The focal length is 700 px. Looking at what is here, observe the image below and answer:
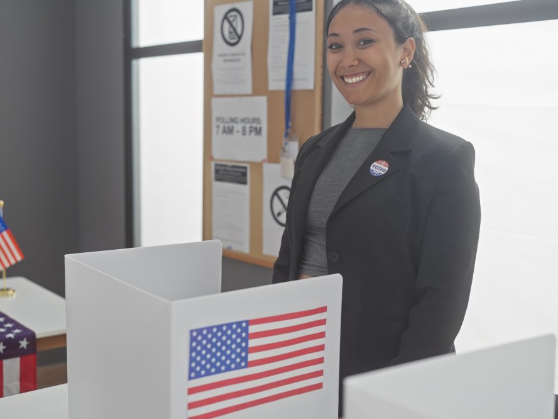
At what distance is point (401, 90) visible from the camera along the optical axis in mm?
1539

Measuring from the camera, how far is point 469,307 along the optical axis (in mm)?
2255

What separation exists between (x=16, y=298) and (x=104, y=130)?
155 cm

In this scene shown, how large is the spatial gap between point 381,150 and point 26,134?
312cm

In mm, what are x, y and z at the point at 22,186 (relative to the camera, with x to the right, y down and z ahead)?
(-1474, -132, 4058)

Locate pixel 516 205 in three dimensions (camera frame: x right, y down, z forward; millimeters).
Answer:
(717, -12, 2110)

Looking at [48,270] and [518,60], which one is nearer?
[518,60]

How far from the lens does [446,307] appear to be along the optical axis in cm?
127

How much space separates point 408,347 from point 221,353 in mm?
554

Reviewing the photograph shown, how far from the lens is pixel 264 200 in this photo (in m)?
2.98

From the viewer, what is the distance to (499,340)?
2.19 m

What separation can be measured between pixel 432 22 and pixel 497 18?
0.79 ft

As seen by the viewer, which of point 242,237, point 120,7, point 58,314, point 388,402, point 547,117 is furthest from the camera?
point 120,7

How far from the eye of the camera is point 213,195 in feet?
10.7

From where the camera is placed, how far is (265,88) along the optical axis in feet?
9.60

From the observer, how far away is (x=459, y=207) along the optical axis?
1293mm

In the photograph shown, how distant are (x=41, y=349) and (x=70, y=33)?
2497mm

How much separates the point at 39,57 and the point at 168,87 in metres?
0.92

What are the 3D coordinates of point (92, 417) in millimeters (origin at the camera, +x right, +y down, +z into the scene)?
(-268, 298, 1014)

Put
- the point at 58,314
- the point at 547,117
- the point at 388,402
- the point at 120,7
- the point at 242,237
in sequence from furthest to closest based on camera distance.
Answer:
1. the point at 120,7
2. the point at 242,237
3. the point at 58,314
4. the point at 547,117
5. the point at 388,402

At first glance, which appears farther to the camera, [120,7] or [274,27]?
[120,7]

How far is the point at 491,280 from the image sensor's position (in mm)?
2192

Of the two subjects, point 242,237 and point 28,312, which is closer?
point 28,312
